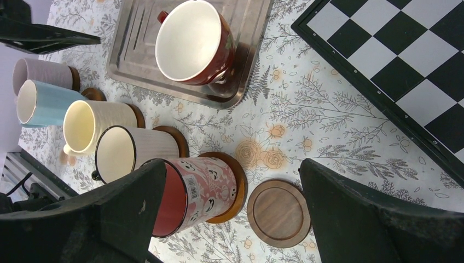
TCP approach distance the pink cup seen at (191, 192)	31 mm
gripper lateral delta to the pink cup seen at (191, 192)	left by 44 mm
